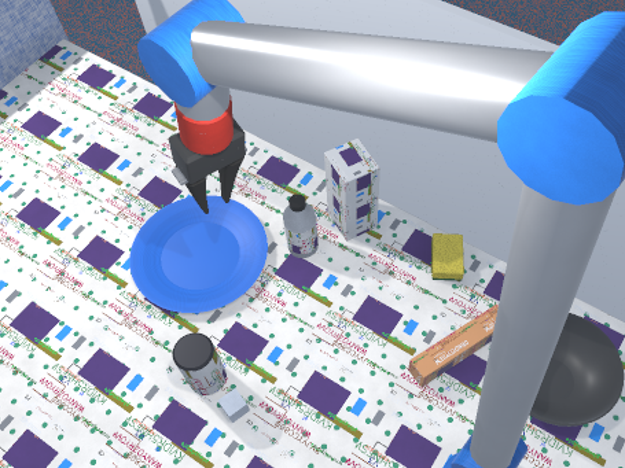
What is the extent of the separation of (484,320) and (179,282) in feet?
1.857

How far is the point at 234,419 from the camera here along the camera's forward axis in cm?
105.9

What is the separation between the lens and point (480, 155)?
1419mm

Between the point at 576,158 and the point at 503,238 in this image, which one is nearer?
the point at 576,158

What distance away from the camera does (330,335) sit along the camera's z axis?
114.5 cm

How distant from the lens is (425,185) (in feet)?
5.318

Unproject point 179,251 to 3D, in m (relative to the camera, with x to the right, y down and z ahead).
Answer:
(-0.259, 0.035, 1.257)

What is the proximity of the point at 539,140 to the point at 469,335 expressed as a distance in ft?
2.576

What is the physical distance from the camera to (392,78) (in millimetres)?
413

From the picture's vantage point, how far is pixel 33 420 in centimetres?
109.2

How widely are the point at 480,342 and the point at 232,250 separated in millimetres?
497

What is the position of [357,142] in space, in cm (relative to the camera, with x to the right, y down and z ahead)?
(8.1, -16.3, 114.5)

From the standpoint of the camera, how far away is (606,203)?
1.253 feet

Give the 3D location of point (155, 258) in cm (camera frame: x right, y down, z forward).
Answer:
(-30.2, 4.8, 124.8)

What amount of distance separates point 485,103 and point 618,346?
35.29 inches

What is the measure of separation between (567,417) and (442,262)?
0.343 metres

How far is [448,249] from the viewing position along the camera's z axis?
119.5 cm

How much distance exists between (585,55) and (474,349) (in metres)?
0.830

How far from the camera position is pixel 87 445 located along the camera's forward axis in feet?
3.486
